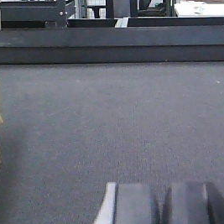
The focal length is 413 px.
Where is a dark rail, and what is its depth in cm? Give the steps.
Position in the image: (206, 40)
Edges: (207, 26), (208, 60)
Apparent size = √((208 − 207)² + (60 − 26)²) = 34 px
Physical size ≈ 8.1 cm
Depth = focal length × physical size ÷ apparent size = 413 × 8.1 ÷ 34 = 98.4 cm
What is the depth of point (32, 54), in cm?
95.7
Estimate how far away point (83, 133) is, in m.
0.601
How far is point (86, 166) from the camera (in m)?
0.507
